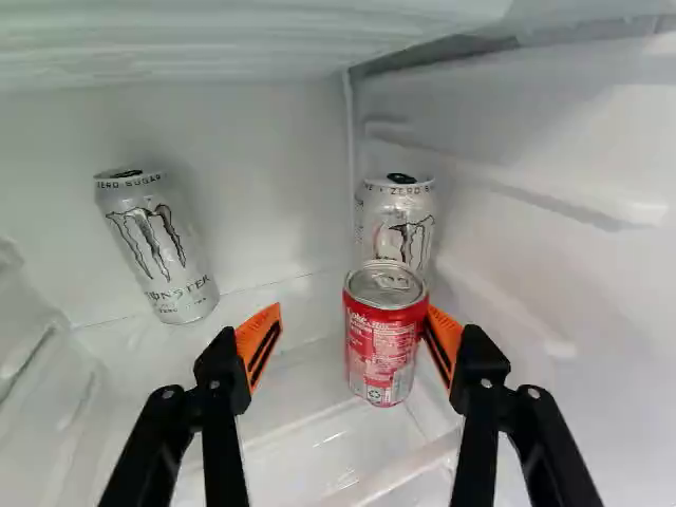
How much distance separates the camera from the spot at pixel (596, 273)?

Somewhere near 12.6 centimetres.

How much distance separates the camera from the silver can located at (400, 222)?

Somewhere near 17.6 centimetres.

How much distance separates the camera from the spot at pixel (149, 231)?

Somewhere near 21.3 centimetres.

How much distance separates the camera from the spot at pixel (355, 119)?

Somewhere near 29.2 centimetres.

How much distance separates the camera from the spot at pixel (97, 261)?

Somewhere near 26.6 centimetres.

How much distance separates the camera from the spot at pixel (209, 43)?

Somewhere near 9.7 centimetres.

